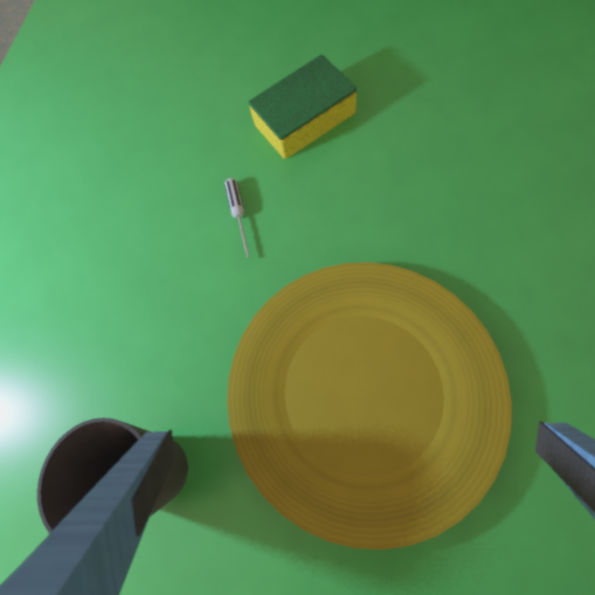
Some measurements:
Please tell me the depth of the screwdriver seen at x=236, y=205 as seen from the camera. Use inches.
18.6
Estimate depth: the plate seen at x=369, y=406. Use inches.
15.5
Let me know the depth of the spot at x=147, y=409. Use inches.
16.6
